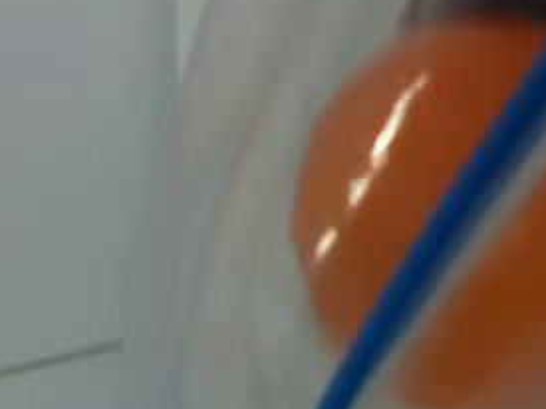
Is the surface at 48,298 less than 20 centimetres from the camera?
No
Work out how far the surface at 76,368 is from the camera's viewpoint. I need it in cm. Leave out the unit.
40.2
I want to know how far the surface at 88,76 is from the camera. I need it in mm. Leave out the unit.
372
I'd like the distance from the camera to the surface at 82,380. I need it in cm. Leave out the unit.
40.3
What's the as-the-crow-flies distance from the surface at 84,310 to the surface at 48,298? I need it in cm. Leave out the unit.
1.4
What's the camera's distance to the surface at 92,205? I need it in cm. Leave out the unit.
38.8
